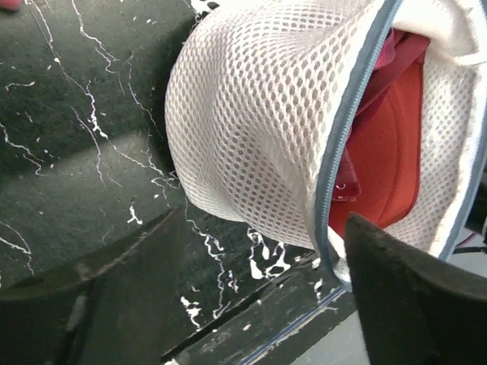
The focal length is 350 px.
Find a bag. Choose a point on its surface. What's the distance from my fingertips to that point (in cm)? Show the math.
Where the fingertips would meet: at (262, 217), depth ≈ 14.9 cm
Bag: at (269, 88), depth ≈ 14.1 cm
Forward = object depth - fingertip depth = 14.1 - 14.9 = -0.8 cm
Right of the fingertips ≈ 0.3 cm
Down from the fingertips ≈ -5.3 cm
Distance = √(forward² + right² + down²) = √((-0.8)² + 0.3² + (-5.3)²) = 5.4 cm
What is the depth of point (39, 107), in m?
0.187
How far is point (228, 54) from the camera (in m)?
0.157
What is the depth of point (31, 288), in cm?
6.8
